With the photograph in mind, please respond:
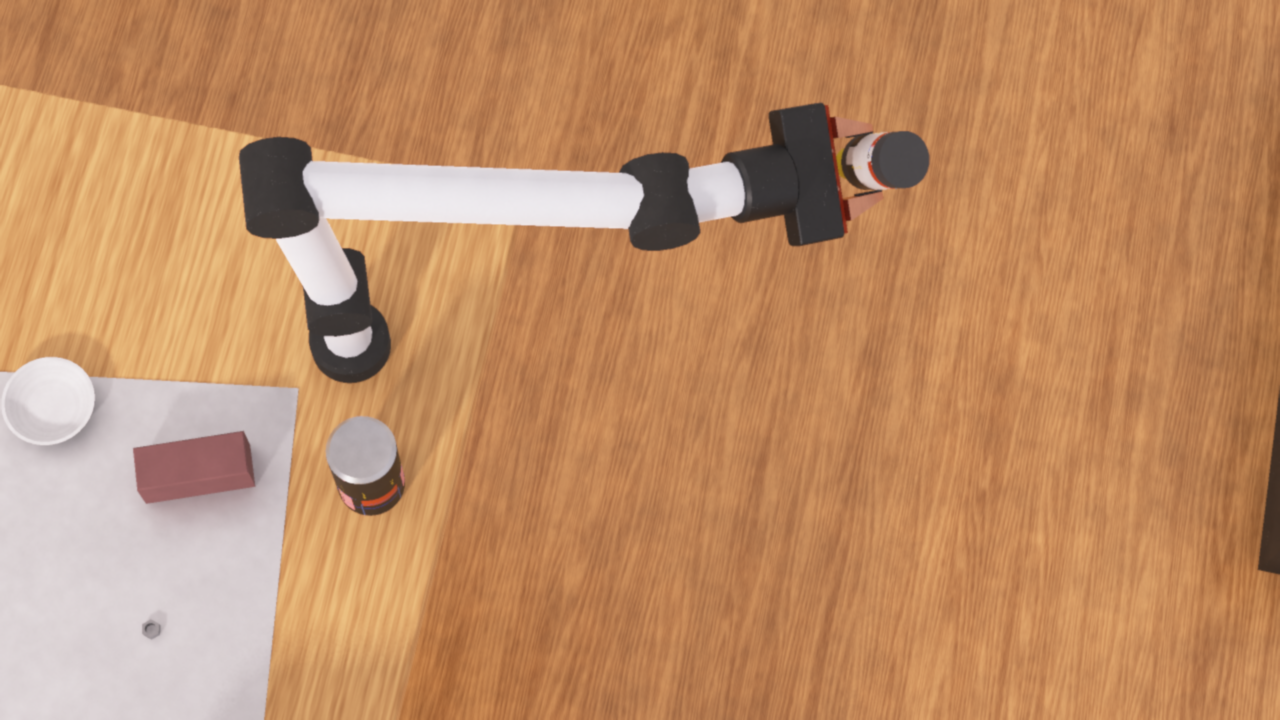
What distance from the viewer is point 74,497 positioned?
222.3cm

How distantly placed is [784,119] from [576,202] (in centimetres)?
20.6

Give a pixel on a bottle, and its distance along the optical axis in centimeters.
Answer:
(884,160), 198.3 centimeters

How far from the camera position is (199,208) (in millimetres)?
2328

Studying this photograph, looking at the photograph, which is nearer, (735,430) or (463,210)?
(463,210)

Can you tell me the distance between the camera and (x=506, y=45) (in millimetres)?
3393

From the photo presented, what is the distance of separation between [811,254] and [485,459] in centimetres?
56.1

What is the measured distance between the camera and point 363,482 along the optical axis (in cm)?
211.5

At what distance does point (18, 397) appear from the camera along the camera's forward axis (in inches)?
88.44

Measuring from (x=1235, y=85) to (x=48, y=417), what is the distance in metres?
1.933

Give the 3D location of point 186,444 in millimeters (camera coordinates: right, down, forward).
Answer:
(-437, 81, 2192)

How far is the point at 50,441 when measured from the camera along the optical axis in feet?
7.286

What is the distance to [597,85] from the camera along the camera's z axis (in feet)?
11.075

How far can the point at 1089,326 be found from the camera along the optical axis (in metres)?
3.271

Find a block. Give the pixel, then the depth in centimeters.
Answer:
[193,467], 218.5 centimeters

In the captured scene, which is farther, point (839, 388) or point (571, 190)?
point (839, 388)

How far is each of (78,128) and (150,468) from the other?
1.311 feet

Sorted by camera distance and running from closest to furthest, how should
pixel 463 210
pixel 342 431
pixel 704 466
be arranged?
1. pixel 463 210
2. pixel 342 431
3. pixel 704 466

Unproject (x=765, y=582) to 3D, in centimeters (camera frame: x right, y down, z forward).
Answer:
(17.3, 30.7, 313.5)
